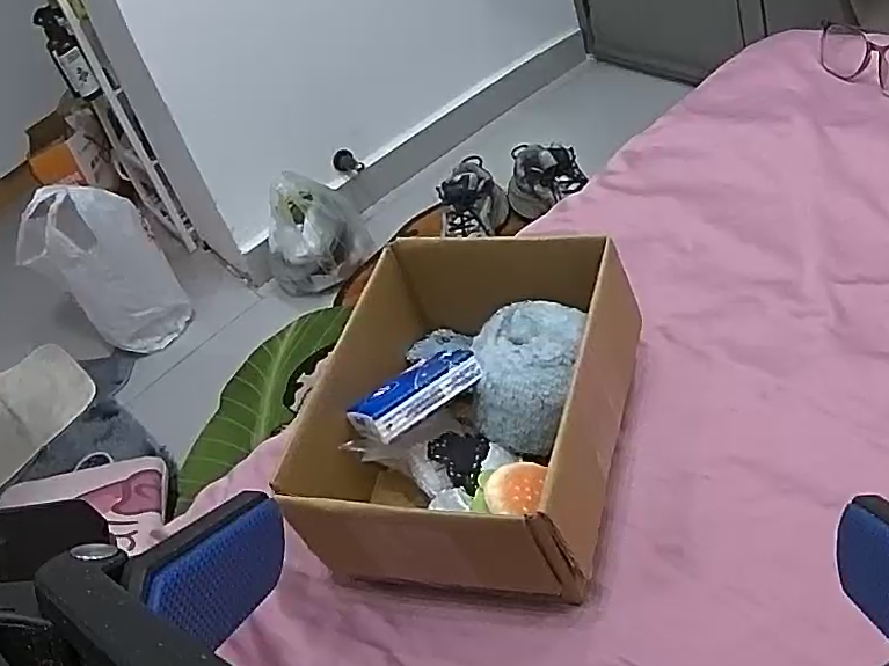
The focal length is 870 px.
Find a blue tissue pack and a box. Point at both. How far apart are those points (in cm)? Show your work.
Blue tissue pack: at (425, 387), depth ≈ 47.6 cm
Box: at (425, 283), depth ≈ 57.3 cm
Offset in the image plane ≈ 6.1 cm
Depth offset = 57.3 - 47.6 = 9.7 cm
Straight-line distance = √(offset in the image plane² + depth offset²) = √(6.1² + 9.7²) = 11.5 cm
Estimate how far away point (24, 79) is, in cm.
209.8
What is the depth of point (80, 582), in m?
0.079
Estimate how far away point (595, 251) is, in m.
0.520
